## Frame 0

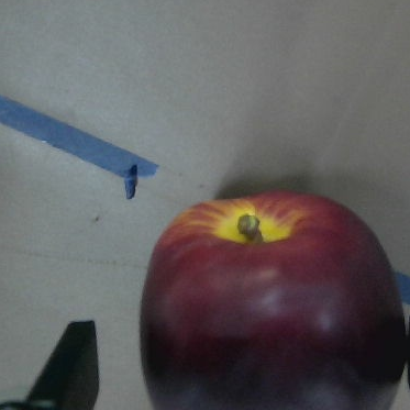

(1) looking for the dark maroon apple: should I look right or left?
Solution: Right
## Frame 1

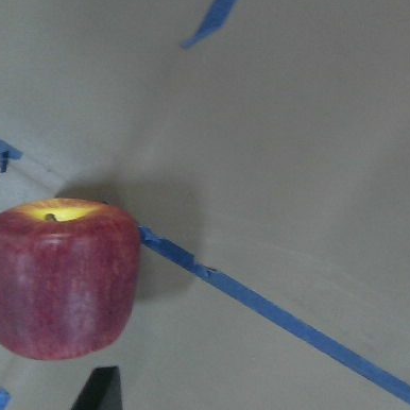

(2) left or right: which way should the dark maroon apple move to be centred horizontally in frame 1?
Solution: Right
